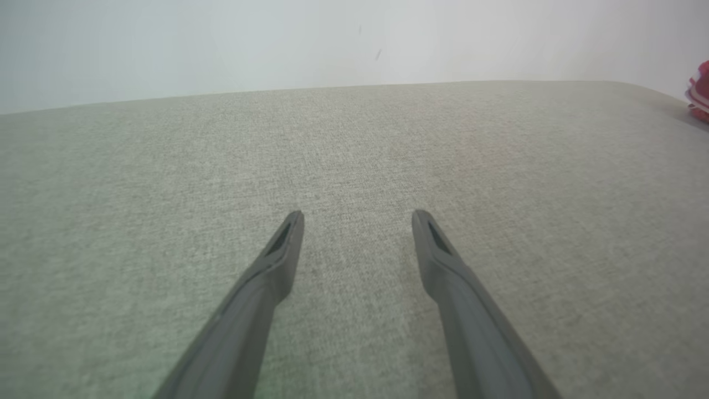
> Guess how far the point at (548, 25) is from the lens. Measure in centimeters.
About 50.5 cm from the camera.
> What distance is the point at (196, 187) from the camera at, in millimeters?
The depth is 132 mm.
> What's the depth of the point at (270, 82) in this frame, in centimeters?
The camera is 42.8 cm from the point at (270, 82).
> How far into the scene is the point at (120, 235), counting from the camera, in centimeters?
About 10.7 cm from the camera.
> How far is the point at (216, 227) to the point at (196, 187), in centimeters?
roughly 3.3 cm
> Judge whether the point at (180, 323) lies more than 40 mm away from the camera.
Yes
